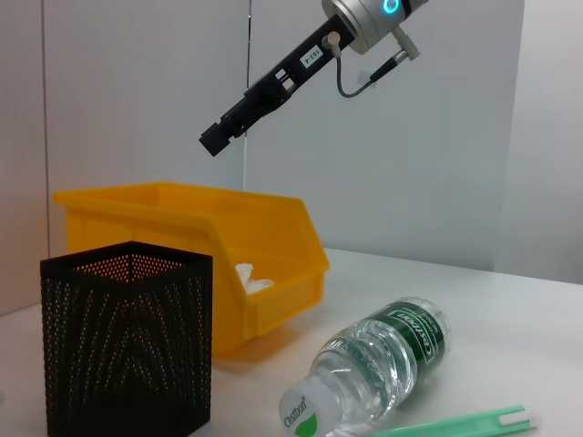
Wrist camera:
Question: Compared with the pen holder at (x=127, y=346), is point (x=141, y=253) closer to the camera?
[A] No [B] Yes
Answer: [A] No

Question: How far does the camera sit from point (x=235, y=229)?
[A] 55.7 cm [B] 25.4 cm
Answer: [A] 55.7 cm

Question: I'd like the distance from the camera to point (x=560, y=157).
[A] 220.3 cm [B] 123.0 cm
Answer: [A] 220.3 cm

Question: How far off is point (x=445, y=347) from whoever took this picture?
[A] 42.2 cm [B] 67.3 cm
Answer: [A] 42.2 cm

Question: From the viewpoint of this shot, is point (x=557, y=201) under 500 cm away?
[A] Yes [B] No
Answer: [A] Yes

